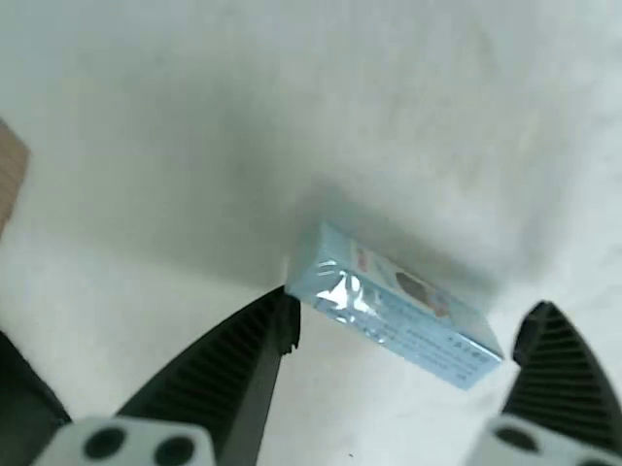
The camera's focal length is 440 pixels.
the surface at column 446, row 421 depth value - 157 mm
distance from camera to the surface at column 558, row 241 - 117 mm
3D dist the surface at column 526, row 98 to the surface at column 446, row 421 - 114 mm
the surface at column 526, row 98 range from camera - 100 mm
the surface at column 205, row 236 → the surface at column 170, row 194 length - 15 mm
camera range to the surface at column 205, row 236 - 120 mm
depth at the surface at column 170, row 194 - 114 mm
